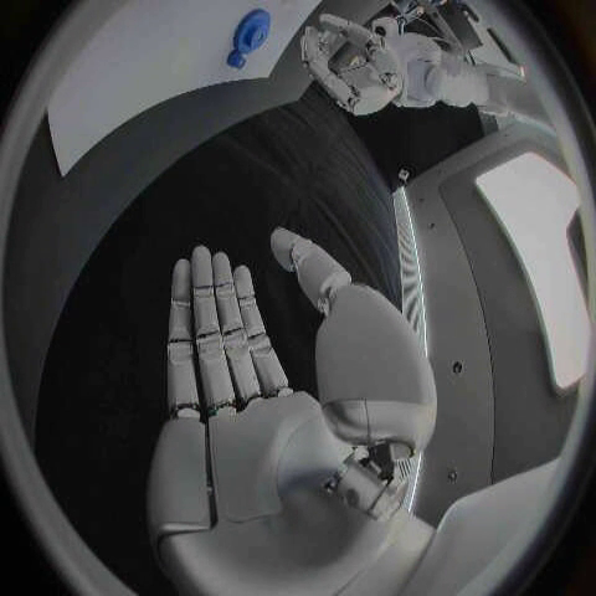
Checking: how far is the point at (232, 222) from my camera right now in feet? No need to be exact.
Around 2 feet

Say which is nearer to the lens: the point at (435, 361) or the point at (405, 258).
The point at (435, 361)

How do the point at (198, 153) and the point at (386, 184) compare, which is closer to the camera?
The point at (198, 153)

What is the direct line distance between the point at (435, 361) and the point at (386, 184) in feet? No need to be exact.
Around 6 feet

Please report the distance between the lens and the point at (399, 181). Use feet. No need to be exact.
Around 6 feet

